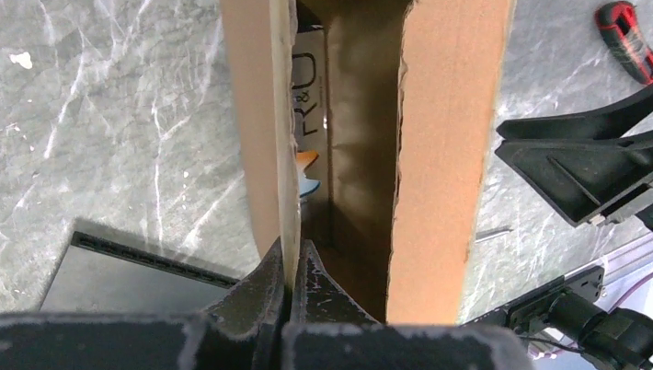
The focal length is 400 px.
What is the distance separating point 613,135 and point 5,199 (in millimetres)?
477

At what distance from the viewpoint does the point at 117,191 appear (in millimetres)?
317

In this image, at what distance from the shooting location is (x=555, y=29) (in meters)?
0.456

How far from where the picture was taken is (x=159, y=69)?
0.994 ft

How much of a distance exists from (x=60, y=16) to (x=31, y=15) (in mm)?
17

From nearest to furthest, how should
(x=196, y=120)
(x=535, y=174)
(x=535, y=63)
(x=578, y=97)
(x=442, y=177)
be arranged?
(x=442, y=177)
(x=535, y=174)
(x=196, y=120)
(x=535, y=63)
(x=578, y=97)

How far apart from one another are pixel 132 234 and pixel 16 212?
84 millimetres

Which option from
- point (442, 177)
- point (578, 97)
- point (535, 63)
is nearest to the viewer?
point (442, 177)

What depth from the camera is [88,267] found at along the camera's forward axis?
0.302m

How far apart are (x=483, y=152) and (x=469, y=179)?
0.046 feet

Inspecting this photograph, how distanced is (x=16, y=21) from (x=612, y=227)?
779 millimetres

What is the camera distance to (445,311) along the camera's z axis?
9.19 inches

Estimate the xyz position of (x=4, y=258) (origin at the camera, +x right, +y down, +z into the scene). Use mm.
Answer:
(-252, 57, 297)

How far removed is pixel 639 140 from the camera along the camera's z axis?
0.867 feet

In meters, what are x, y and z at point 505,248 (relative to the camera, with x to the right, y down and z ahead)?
(0.242, 0.087, 0.541)

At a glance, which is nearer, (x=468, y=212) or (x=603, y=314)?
(x=468, y=212)

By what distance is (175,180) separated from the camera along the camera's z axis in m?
0.333

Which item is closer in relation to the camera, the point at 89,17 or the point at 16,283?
the point at 89,17

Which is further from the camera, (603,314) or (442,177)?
(603,314)

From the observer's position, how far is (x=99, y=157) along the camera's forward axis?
0.304 metres

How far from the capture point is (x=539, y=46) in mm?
453

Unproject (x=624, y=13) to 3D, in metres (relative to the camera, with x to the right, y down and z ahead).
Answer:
(0.340, -0.196, 0.468)

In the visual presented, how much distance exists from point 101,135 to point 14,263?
0.124 metres
